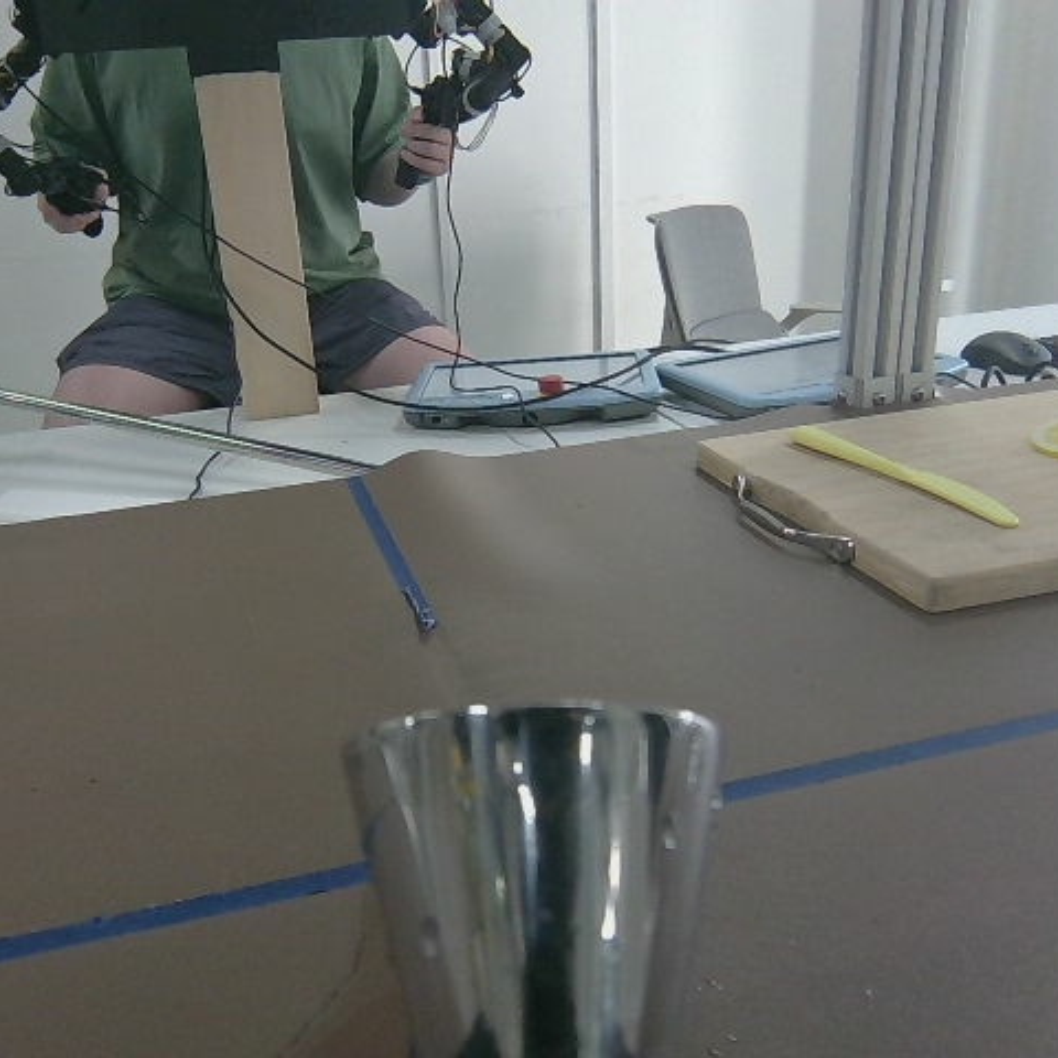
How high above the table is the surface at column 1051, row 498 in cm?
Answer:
It's 1.6 cm up.
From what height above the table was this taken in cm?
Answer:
It's 21.4 cm up.
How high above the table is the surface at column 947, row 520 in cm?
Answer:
It's 1.7 cm up.
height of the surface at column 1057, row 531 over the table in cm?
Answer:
It's 1.6 cm up.
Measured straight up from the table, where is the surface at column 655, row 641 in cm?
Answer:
It's 0.0 cm up.
